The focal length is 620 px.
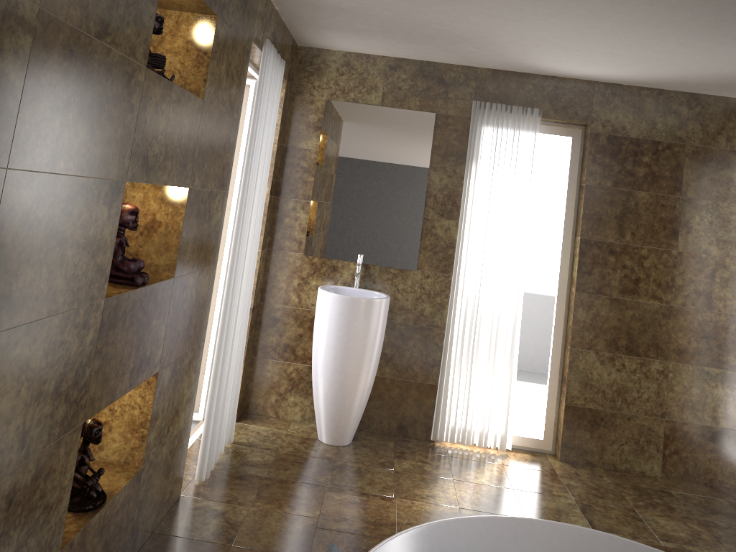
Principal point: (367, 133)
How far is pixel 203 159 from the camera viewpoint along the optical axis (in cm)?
262

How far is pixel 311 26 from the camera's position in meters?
3.86

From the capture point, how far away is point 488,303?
13.4 feet

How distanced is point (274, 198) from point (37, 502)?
2.67 meters

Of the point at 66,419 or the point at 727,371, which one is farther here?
the point at 727,371

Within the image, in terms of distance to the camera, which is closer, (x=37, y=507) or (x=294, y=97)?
(x=37, y=507)

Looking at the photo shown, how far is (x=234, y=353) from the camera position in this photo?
3.42m

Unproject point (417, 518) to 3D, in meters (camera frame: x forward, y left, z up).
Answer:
(2.74, -0.22, -1.70)

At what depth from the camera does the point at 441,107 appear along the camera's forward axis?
428 centimetres

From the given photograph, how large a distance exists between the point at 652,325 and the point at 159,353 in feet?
10.4

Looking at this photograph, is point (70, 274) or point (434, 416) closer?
point (70, 274)

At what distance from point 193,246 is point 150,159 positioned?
2.26ft

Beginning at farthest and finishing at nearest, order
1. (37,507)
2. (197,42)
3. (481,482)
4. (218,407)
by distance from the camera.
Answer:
(481,482), (218,407), (197,42), (37,507)

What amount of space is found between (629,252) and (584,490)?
4.78 ft

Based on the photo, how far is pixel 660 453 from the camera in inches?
156

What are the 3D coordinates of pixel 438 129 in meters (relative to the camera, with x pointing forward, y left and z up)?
(4.27, -0.48, 0.02)

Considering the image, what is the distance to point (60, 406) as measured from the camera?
1.67 metres

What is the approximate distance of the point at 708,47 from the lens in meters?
3.24

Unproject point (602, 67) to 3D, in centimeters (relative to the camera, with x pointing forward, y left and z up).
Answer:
(389, -147, 41)

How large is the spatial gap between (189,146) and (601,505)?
2.97 metres

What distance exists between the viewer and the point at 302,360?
4.12 metres

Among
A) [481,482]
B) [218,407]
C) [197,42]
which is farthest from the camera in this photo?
[481,482]

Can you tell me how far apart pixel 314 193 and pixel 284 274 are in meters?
0.57
